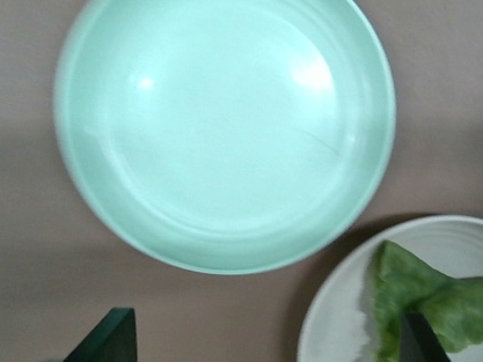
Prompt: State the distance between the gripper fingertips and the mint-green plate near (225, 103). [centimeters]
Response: 16.2 cm.

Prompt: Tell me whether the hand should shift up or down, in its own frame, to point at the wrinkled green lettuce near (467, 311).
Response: Down.

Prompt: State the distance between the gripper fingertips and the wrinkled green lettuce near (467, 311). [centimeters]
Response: 18.2 cm.

